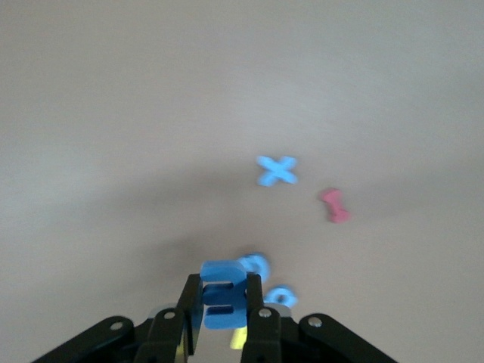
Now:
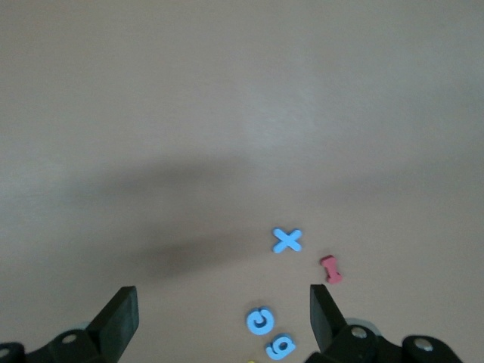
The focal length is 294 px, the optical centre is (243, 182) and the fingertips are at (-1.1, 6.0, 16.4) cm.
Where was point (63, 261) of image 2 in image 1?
out of view
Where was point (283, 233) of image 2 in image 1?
[271, 161]
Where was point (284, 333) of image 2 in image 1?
[283, 284]
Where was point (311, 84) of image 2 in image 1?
out of view
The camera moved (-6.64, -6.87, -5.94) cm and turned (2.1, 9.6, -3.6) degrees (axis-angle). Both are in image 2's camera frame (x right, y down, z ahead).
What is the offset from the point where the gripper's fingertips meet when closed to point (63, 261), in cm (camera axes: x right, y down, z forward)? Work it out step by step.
In image 1: out of view, so can't triangulate
Depth by eye ≈ 33.0 cm
Right of the camera ≈ -20.5 cm
Down from the camera ≈ 8.9 cm
Offset = (right, down, depth) - fingertips = (-20.5, 8.9, 33.0) - (-1.1, 6.0, 16.4) = (-19.4, 2.9, 16.6) cm
Between the fingers? no
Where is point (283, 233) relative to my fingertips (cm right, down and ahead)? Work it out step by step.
In image 1: (271, 161)
Lens distortion: small
Corrected for the turn = (271, 161) rotated by (-2.1, -9.6, 3.6) degrees = (223, 172)
Shift in y = 172 - 233 = -61 px
Pixels from centre = 172 - 182 = -10 px
Depth = (focal length · move down - pixels from centre · move ahead) / shift = (294 · (-6.87) - (-10) · (-5.94)) / (-61) = (-2019.78 - 59.4) / (-61) = -2079.18 / (-61) = 34.1 cm
Right of the camera = (x - centre x) · depth / focal length = (283 - 243) · 34.1 / 294 = 4.6 cm
Down from the camera = (y - centre y) · depth / focal length = (233 - 182) · 34.1 / 294 = 5.9 cm
Offset = (right, down, depth) - fingertips = (4.6, 5.9, 34.1) - (-1.1, 6.0, 16.4) = (5.7, -0.1, 17.7) cm
Between the fingers? no
